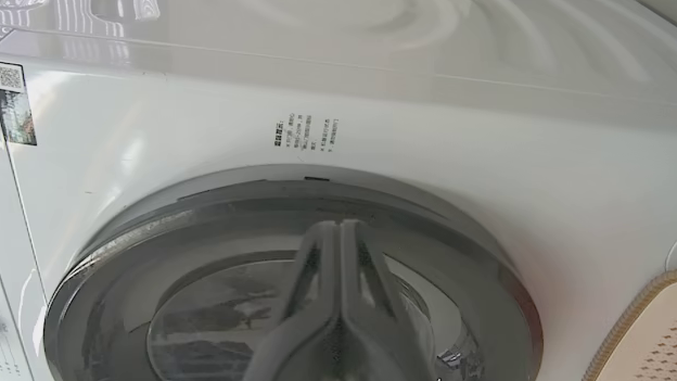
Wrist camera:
Question: Between the door at column 474, row 272 and the spot at pixel column 25, row 341, what's closest to the camera?
Answer: door at column 474, row 272

Question: In terms of distance from the camera, does the spot at pixel column 601, row 41 exceed the spot at pixel column 118, row 33?
Answer: yes

Question: Can you tell how far the spot at pixel column 367, row 102 is from the camera? (in cm)
Answer: 38.2

Question: Distance from camera: which is greater, the spot at pixel column 363, row 14 or the spot at pixel column 484, row 165?
Answer: spot at pixel column 363, row 14

